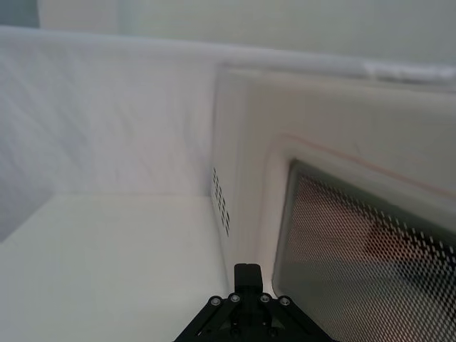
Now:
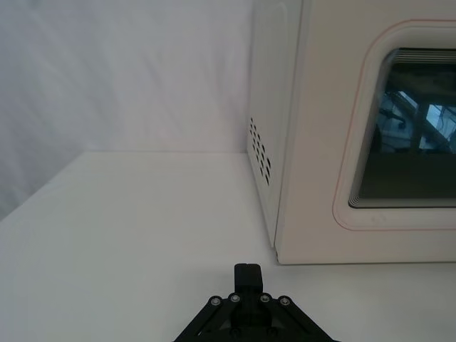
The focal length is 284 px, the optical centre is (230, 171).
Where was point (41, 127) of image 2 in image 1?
[11, 170]
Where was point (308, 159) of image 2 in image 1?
[257, 223]
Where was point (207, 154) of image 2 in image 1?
[174, 198]
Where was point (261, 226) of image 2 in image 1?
[222, 269]
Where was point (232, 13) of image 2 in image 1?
[199, 79]
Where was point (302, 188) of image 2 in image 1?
[253, 244]
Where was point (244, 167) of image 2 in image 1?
[207, 211]
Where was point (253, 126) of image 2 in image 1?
[215, 176]
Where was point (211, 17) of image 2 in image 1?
[181, 81]
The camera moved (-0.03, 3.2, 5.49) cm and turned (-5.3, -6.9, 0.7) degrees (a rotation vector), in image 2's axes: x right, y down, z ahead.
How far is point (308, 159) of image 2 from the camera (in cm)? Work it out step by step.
Match in image 1: (257, 223)
Lens distortion: small
Corrected for the turn = (257, 223) rotated by (5.3, 6.9, -0.7) degrees = (292, 196)
Shift in y = 196 - 159 = 37 px
Pixels from centre = 196 - 171 = 25 px
Depth = (focal length × move down - pixels from centre × move ahead) / shift = (284 × 3.2 - 25 × 5.49) / 37 = (908.8 - 137.25) / 37 = 771.55 / 37 = 20.9 cm
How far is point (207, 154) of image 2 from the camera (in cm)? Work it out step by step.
Match in image 1: (174, 198)
Lens distortion: small
Corrected for the turn = (174, 198) rotated by (5.3, 6.9, -0.7) degrees = (209, 172)
Shift in y = 172 - 154 = 18 px
Pixels from centre = 172 - 171 = 1 px
Depth = (focal length × move down - pixels from centre × move ahead) / shift = (284 × 3.2 - 1 × 5.49) / 18 = (908.8 - 5.49) / 18 = 903.31 / 18 = 50.2 cm
